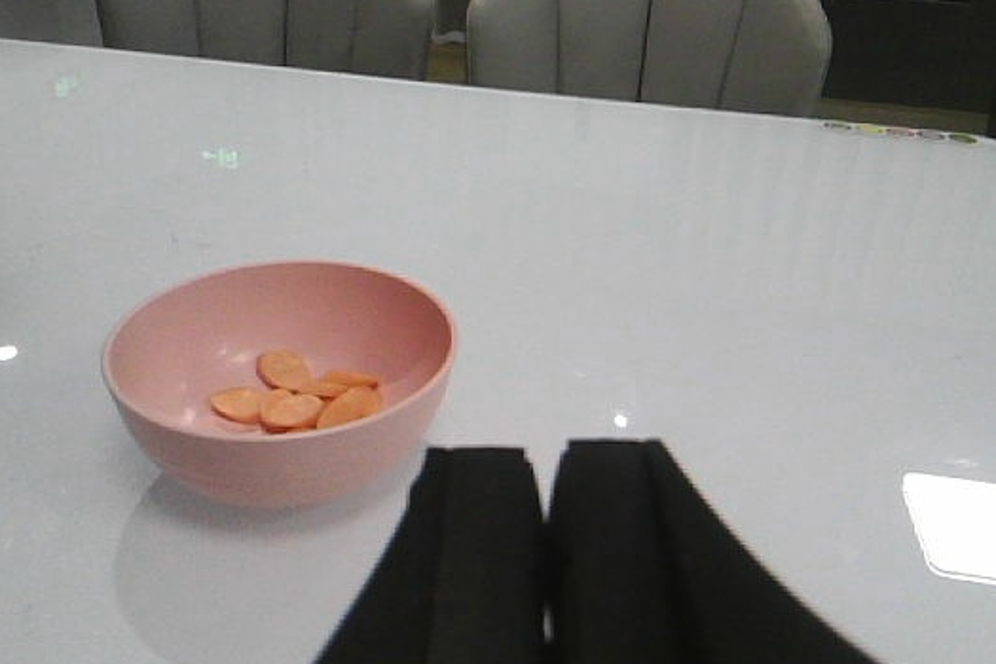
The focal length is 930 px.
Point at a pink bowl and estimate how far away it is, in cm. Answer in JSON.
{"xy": [190, 346], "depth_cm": 39.2}
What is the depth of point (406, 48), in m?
1.294
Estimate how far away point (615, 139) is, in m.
0.800
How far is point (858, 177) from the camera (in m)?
0.752
